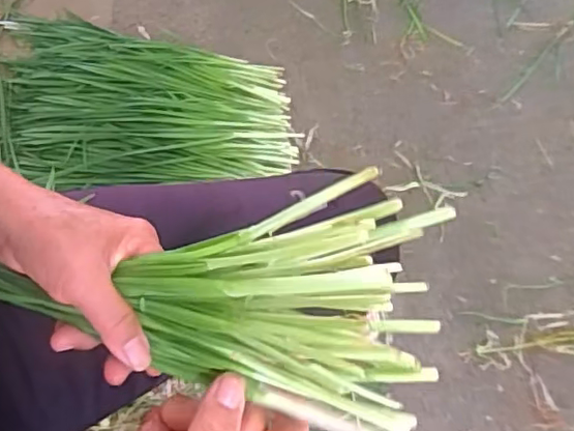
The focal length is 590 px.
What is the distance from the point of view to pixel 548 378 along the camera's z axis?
2.872 ft

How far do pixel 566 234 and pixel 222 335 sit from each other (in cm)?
77.1

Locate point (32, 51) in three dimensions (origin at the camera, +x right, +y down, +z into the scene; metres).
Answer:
(-0.409, -0.262, 0.860)

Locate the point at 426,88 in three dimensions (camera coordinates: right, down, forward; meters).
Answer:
(0.208, -0.206, 0.988)

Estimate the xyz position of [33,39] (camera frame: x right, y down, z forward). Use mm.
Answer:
(-414, -285, 872)

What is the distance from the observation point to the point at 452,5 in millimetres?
1066

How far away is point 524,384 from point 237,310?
0.650 m

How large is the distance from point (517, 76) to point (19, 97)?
79.8 centimetres

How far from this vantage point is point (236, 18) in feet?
3.185

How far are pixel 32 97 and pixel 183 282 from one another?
66.3 cm

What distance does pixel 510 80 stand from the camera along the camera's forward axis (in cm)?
103.3

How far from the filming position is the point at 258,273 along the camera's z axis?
28.1 centimetres

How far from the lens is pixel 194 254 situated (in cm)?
29.5

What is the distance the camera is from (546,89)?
41.09 inches

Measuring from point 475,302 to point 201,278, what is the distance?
666mm

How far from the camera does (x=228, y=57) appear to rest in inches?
36.08

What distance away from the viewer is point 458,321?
34.69 inches
